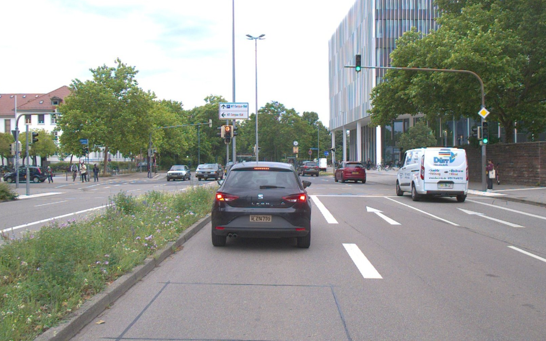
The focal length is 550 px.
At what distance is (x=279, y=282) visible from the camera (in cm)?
692

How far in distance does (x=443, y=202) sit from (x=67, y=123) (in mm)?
50601

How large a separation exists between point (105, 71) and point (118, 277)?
199ft

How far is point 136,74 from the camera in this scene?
63.6 m

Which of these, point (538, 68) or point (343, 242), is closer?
point (343, 242)

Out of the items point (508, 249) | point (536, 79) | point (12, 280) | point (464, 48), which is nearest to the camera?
point (12, 280)

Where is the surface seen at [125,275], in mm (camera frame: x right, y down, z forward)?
(-1777, 1211, 6591)

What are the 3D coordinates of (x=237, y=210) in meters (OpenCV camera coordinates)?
(-0.57, 0.61, 8.75)

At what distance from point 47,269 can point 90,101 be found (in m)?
57.6

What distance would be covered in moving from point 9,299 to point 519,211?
611 inches

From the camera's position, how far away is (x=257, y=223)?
8.57 meters

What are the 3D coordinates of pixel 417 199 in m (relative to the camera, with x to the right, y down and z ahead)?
(5.42, 1.06, 20.55)

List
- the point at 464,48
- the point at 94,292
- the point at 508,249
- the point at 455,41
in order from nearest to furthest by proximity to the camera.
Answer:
the point at 94,292 → the point at 508,249 → the point at 464,48 → the point at 455,41

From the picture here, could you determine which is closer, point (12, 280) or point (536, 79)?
point (12, 280)

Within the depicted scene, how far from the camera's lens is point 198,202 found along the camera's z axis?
1516 cm

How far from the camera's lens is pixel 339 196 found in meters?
22.5

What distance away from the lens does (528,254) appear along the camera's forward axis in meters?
9.20

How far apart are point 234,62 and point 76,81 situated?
111ft

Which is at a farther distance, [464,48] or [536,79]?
[536,79]

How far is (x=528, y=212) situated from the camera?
1632 cm

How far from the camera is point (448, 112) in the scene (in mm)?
32180

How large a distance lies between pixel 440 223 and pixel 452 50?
18.0 metres

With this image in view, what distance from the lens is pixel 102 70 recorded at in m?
60.8
